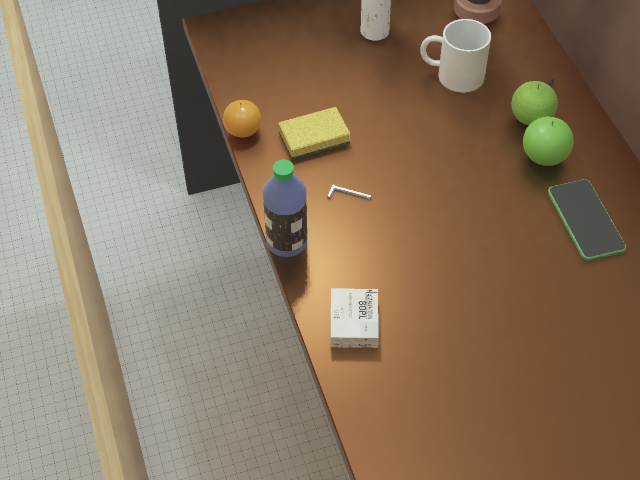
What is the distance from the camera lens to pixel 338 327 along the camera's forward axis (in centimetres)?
157.8

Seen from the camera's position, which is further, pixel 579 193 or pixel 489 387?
pixel 579 193

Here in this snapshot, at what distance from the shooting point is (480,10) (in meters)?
1.992

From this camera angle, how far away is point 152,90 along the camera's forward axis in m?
3.045

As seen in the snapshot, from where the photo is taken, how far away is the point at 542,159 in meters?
1.766

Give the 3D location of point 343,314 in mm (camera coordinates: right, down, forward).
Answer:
(35, 110, 1592)

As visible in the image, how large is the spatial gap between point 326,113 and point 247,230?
36.83 inches

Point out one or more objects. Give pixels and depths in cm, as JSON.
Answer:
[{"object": "box", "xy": [354, 318], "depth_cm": 158.7}, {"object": "bottle", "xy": [285, 211], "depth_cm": 160.1}]

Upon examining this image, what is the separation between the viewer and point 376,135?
1.848 meters

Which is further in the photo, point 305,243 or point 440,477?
point 305,243

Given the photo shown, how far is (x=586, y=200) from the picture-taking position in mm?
1748

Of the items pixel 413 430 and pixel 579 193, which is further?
pixel 579 193

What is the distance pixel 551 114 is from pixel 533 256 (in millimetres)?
278

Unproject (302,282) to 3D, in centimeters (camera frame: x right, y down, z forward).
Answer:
(-2.7, 6.6, 166.1)

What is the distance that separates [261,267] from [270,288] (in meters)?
0.068

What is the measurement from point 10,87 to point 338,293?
5.829 ft

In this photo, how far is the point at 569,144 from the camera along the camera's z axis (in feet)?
5.775

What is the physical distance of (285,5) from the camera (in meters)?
2.055
